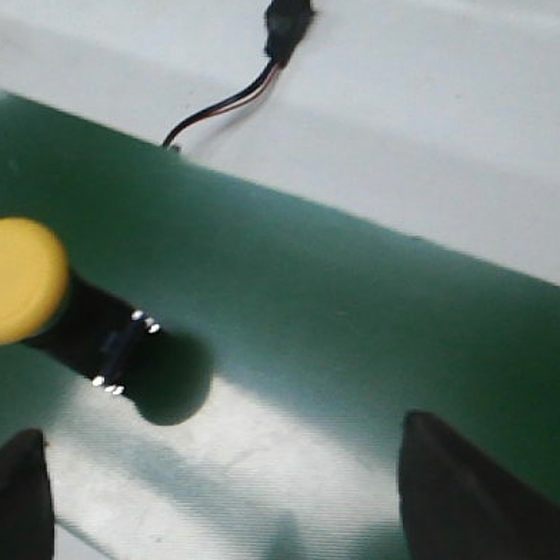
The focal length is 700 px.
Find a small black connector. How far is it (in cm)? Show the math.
Location: (289, 15)
Endpoints: (265, 16), (303, 35)
Size in the image = √((303 - 265)² + (35 - 16)²) = 42 px
Real size ≈ 2.1 cm
Depth = focal length × real size / size in the image = 700 × 2.1 / 42 = 35.0 cm
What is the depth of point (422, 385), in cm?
22.8
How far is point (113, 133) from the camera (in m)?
0.29
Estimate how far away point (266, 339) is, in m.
0.25
